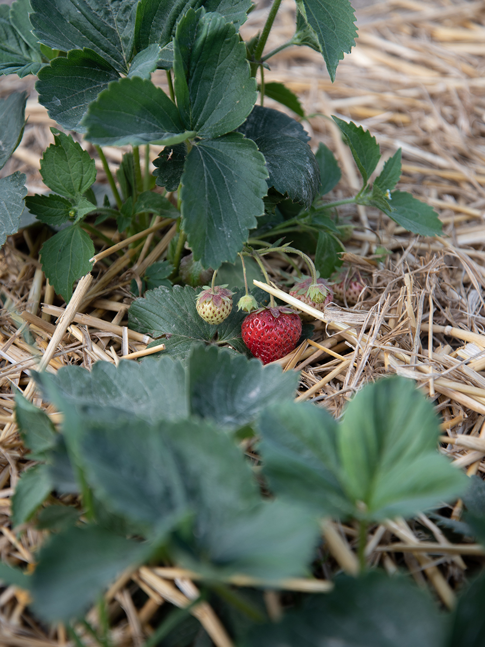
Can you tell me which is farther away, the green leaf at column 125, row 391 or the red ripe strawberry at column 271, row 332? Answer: the red ripe strawberry
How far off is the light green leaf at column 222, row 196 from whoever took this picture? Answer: 0.362 metres
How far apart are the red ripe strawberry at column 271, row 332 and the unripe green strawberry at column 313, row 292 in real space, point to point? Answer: 0.035 metres
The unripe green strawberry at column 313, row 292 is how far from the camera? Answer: 0.392 metres
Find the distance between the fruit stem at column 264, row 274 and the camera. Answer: 0.409 metres
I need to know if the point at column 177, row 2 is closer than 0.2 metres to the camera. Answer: no
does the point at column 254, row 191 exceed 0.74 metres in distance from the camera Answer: no
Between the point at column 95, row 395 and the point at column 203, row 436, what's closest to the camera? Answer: the point at column 203, row 436
